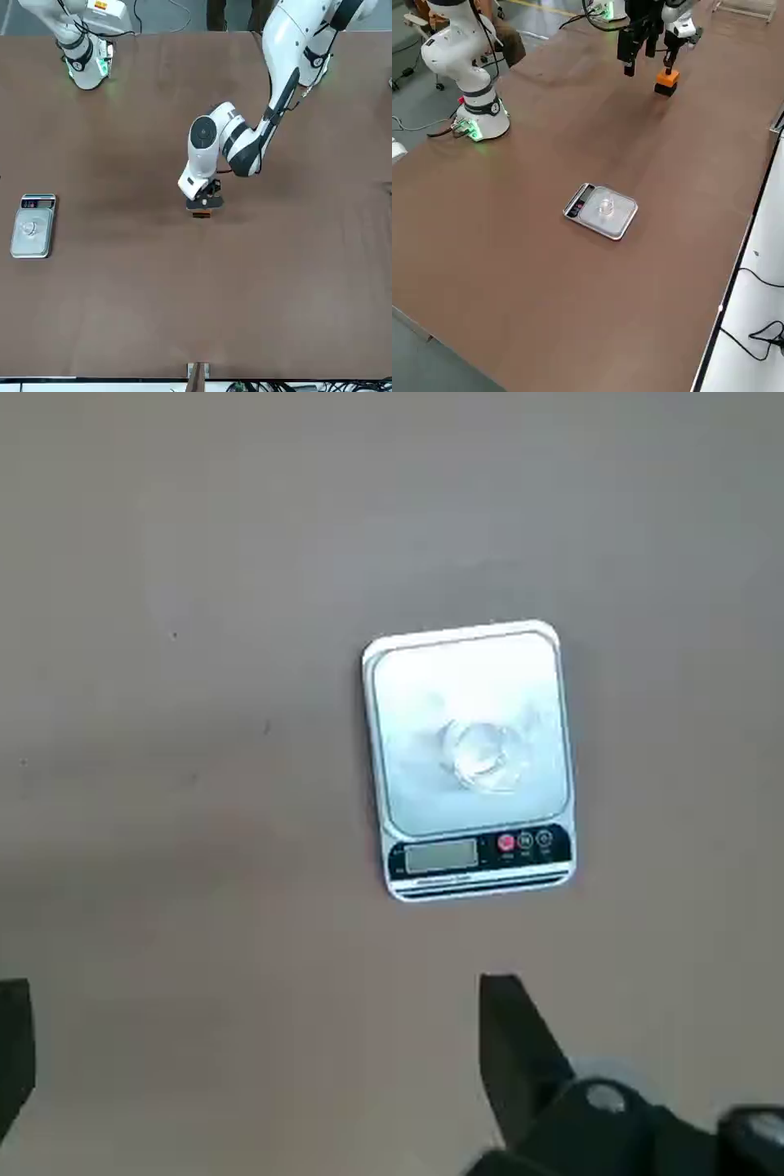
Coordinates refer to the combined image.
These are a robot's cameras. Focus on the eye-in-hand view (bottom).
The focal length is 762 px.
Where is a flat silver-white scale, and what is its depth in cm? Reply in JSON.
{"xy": [416, 789], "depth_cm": 56.5}
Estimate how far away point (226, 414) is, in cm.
56.6
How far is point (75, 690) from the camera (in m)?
0.585
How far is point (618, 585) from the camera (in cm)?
57.7
